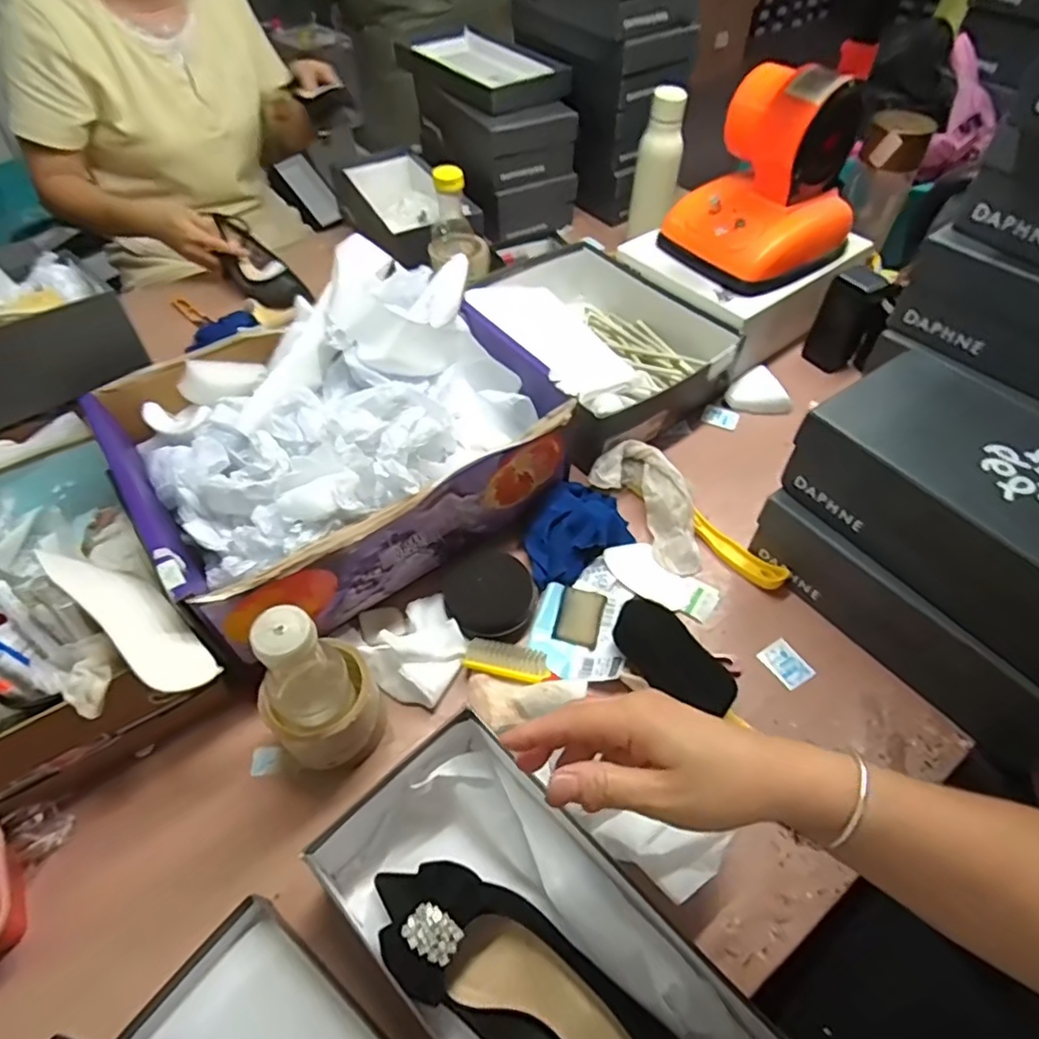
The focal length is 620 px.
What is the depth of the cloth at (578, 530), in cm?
66.9
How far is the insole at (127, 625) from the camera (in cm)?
48.5
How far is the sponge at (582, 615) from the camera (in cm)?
62.9
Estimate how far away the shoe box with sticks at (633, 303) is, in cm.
83.9
